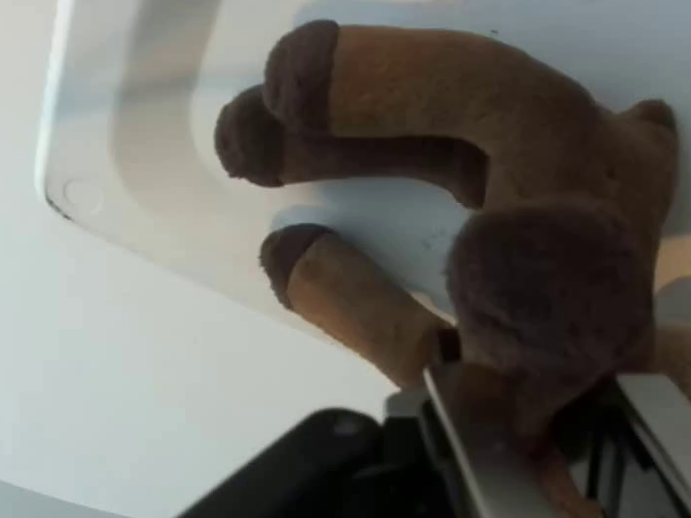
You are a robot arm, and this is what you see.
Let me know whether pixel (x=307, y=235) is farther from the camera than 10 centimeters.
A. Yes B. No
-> A
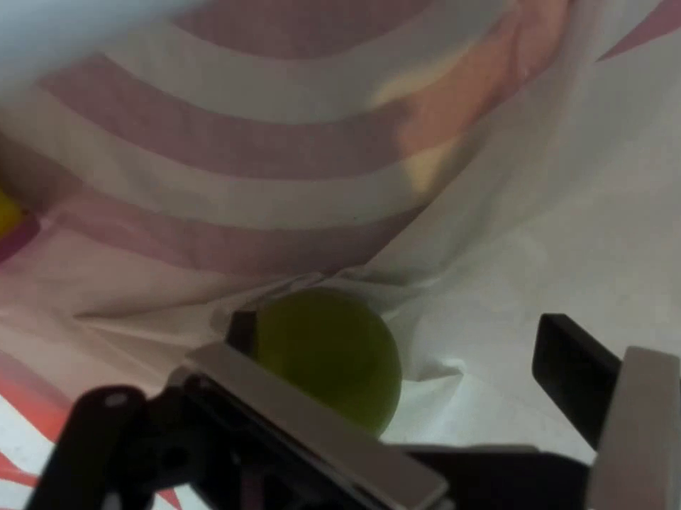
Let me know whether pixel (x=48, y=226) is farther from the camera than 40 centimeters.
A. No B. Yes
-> A
